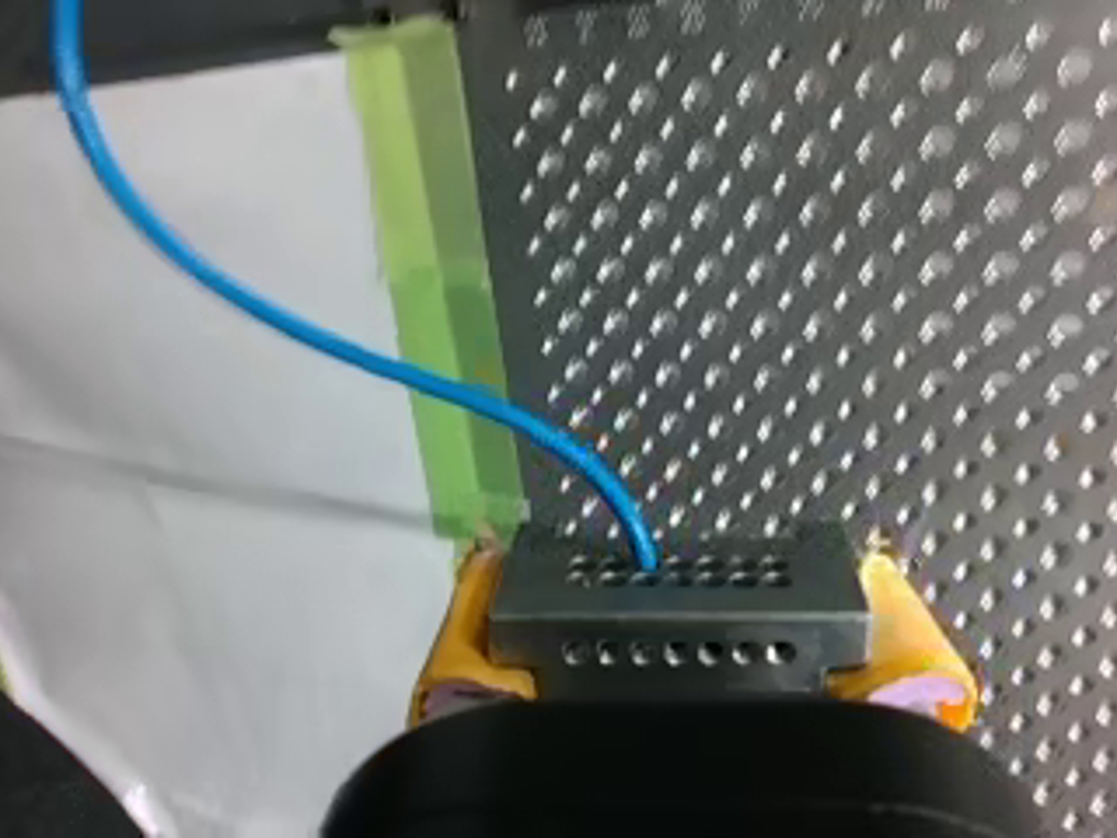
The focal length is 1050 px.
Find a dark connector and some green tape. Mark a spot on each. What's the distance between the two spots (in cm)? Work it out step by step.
Dark connector: at (678, 591), depth ≈ 11.1 cm
Green tape: at (434, 263), depth ≈ 42.5 cm
Difference across the image ≈ 13.0 cm
Depth difference = 42.5 − 11.1 = 31.4 cm
Total distance = √(difference across the image² + depth difference²) = √(13.0² + 31.4²) = 34.0 cm
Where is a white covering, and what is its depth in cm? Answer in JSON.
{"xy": [144, 525], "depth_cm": 56.6}
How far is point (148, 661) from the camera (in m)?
0.617
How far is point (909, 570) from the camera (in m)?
0.388
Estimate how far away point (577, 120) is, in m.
0.379
